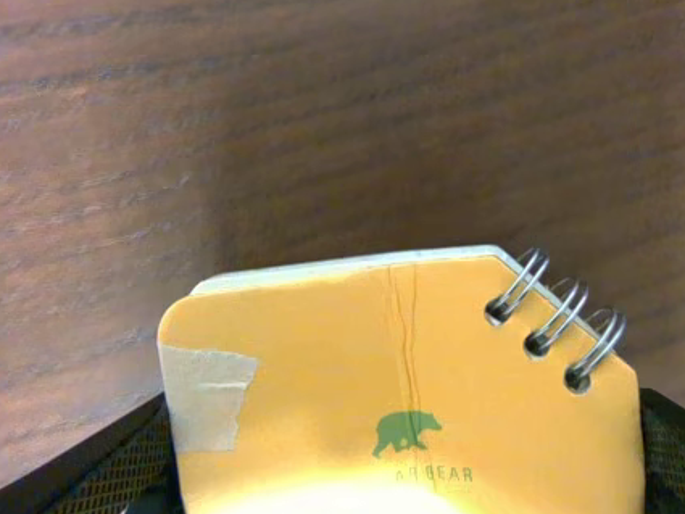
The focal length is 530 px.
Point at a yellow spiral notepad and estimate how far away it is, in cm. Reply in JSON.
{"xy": [376, 416], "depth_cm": 8.2}
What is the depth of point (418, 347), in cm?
8.4
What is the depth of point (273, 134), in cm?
10.2
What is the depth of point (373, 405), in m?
0.082
